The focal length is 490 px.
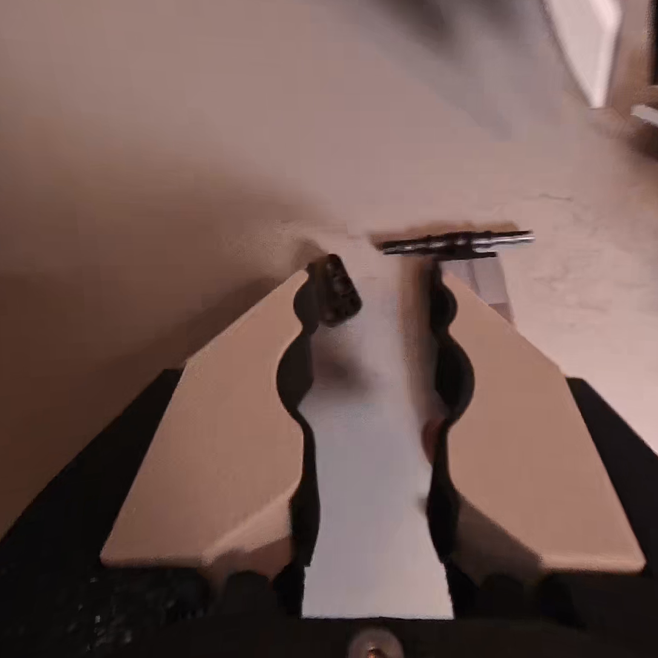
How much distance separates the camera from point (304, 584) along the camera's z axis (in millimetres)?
167

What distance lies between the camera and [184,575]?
6.4 cm

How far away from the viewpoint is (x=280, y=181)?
18.5 cm

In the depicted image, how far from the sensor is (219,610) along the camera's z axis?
0.207 feet

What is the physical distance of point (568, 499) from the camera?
0.067m

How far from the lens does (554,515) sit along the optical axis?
6.5 centimetres

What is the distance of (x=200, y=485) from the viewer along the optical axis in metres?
0.075

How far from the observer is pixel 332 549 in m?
0.168
